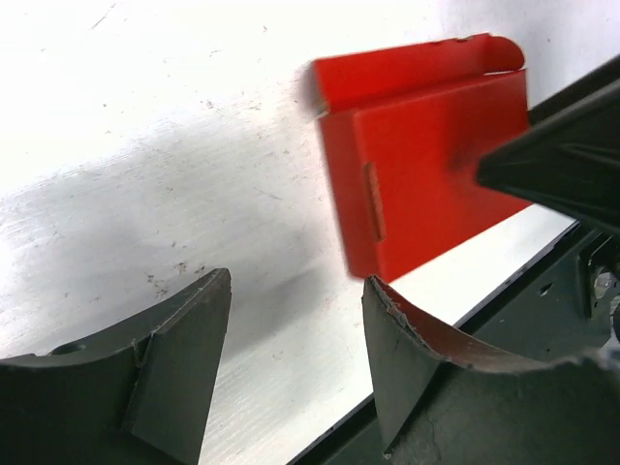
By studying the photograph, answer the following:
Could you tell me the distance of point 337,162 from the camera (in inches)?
6.75

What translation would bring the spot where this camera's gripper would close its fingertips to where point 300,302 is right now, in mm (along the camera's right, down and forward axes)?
(2, 14, 32)

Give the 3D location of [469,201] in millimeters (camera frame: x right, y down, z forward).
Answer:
(84, -18, 198)

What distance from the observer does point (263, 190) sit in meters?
0.163

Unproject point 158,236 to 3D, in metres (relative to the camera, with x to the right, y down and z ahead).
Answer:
(-0.056, 0.000, 0.143)

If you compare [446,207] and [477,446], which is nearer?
[477,446]

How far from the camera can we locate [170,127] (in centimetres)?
14.0

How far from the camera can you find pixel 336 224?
18.6 centimetres

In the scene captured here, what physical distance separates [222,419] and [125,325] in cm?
9.9

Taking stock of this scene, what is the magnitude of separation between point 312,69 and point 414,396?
14.1 centimetres

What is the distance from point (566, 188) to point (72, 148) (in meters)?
0.185

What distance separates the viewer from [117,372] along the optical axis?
6.5cm

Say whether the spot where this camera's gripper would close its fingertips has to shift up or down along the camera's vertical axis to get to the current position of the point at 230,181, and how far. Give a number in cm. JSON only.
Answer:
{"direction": "up", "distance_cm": 4.0}

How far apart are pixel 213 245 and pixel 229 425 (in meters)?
0.083

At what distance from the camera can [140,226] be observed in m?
0.139

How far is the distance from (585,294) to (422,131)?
0.279 metres

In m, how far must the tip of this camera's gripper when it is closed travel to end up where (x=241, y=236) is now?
0.031

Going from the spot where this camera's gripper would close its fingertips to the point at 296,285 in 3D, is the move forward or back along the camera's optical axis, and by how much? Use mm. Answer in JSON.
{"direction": "forward", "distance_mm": 30}

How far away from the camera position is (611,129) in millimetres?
140

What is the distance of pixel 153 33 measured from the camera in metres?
0.133

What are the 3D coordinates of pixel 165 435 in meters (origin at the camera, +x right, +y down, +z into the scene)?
(-0.033, 0.045, 0.086)

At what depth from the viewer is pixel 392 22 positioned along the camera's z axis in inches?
7.35

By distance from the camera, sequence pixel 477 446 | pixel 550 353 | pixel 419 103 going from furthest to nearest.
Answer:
pixel 550 353 → pixel 419 103 → pixel 477 446

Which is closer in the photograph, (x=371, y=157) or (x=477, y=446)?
(x=477, y=446)

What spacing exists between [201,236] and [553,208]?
14.6 cm

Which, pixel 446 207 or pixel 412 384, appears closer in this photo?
pixel 412 384

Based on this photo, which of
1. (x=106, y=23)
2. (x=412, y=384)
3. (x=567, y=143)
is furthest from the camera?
(x=567, y=143)
